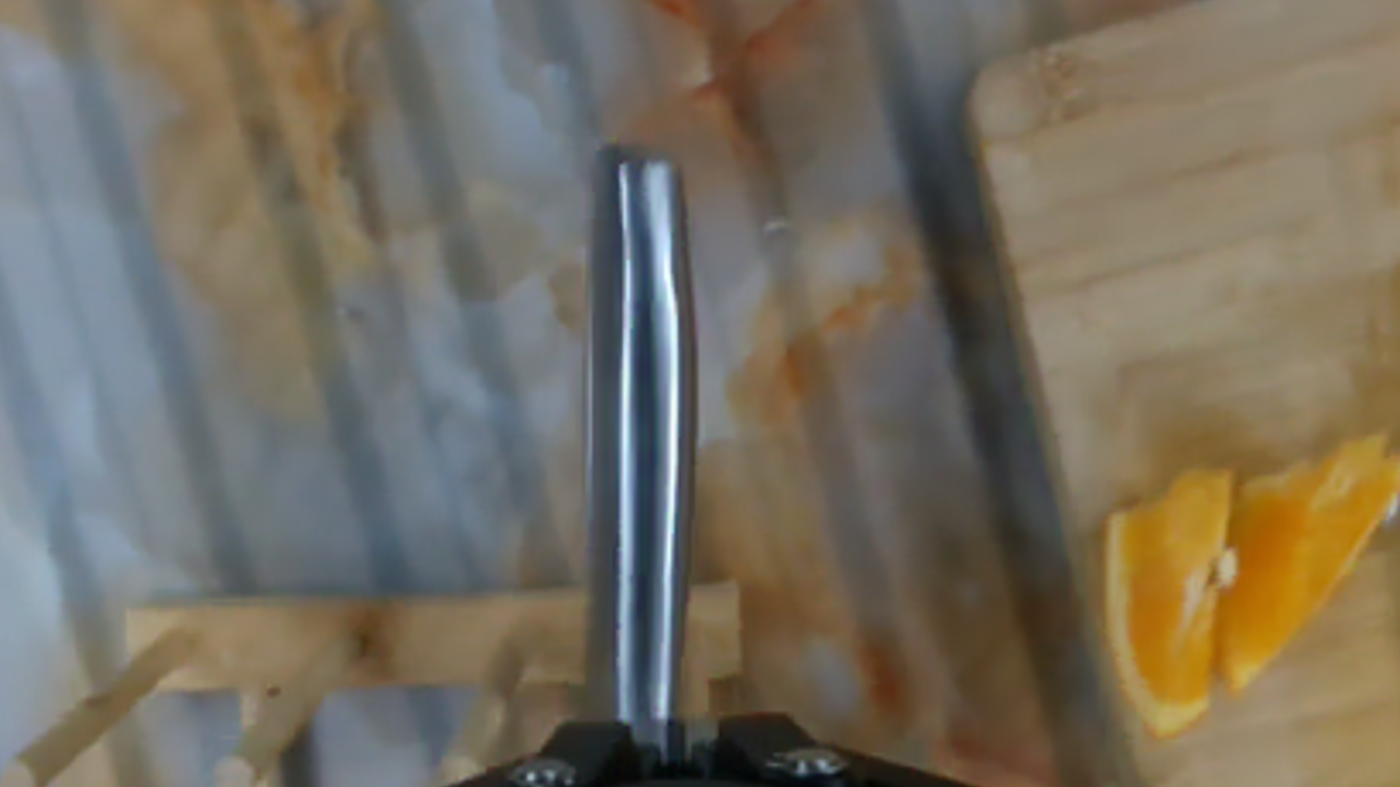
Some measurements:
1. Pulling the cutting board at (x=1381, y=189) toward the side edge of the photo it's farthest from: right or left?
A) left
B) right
A)
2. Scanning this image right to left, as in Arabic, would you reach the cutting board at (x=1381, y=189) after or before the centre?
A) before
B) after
A)
